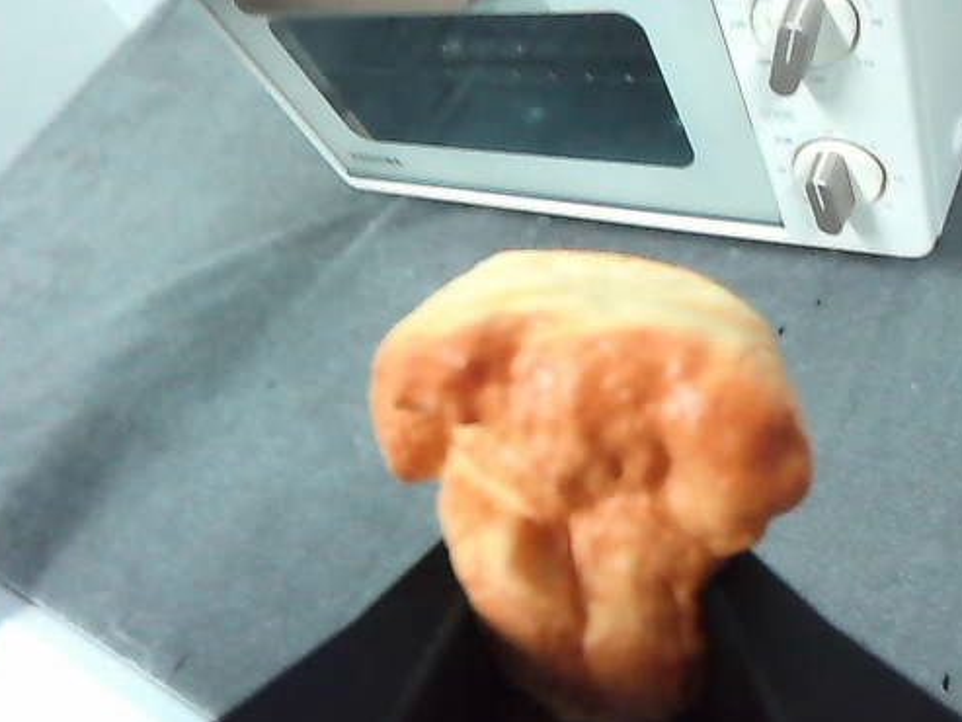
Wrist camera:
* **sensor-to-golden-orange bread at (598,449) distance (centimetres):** 8.3
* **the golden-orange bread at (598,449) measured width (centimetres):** 3.9
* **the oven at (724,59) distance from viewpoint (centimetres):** 32.9
